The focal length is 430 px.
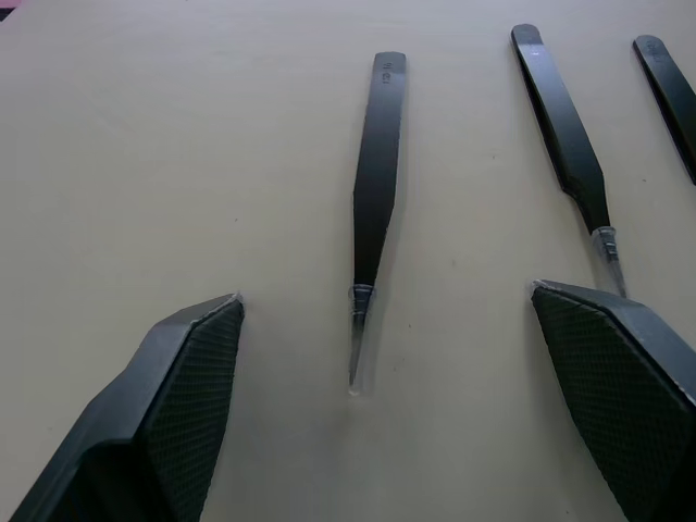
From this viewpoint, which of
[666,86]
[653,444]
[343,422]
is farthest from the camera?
[666,86]

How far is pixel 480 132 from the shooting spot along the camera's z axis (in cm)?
13.4

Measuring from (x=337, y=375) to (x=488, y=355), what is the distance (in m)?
0.03

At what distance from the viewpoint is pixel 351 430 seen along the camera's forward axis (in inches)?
3.45

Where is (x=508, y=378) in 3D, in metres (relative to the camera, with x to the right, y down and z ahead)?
(0.035, 0.026, 0.093)

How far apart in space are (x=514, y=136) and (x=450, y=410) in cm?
8.7

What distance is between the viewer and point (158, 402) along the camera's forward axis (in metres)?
0.06

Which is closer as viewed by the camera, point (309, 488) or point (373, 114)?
point (309, 488)

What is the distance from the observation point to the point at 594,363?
0.08 m

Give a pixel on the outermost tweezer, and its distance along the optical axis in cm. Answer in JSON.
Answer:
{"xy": [373, 195], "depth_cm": 11.5}

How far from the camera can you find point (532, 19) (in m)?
0.17

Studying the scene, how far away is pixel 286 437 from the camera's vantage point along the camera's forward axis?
0.288ft

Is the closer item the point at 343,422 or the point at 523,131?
the point at 343,422

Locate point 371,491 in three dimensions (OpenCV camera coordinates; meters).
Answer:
(0.004, 0.044, 0.081)

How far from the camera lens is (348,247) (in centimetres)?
11.0

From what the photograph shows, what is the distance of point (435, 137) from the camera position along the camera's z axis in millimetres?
133

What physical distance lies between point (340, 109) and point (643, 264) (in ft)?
0.32

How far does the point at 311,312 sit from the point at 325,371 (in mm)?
15
